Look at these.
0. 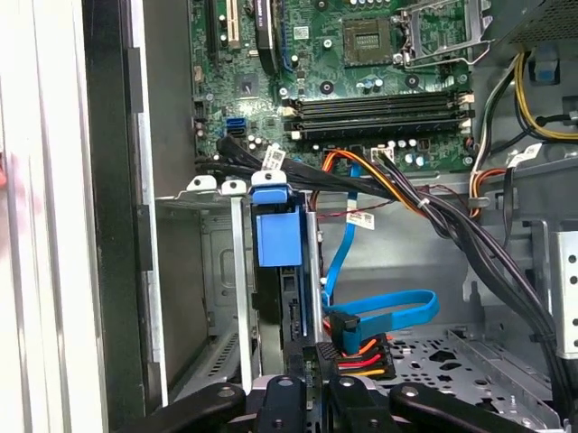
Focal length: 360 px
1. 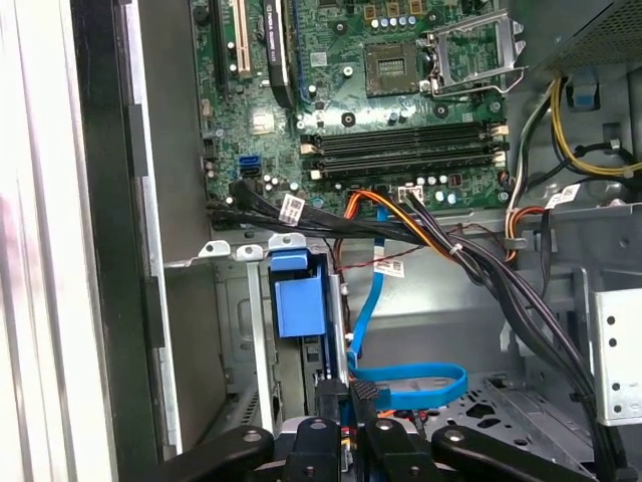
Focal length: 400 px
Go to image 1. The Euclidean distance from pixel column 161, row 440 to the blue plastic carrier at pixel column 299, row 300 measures 0.088 m.
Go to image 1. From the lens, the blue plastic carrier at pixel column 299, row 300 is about 0.186 m away.
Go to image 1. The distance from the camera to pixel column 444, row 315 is 0.345 m.
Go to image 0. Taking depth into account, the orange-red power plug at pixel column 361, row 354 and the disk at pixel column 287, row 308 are 0.045 m apart.
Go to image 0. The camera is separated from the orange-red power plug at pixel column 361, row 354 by 0.182 m.
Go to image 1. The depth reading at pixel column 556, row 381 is 0.287 m.
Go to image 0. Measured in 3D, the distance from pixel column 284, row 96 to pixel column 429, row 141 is 0.133 m.
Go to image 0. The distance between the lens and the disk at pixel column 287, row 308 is 0.186 m.
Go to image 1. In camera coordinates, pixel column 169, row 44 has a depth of 0.265 m.
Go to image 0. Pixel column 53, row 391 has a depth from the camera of 0.354 m.
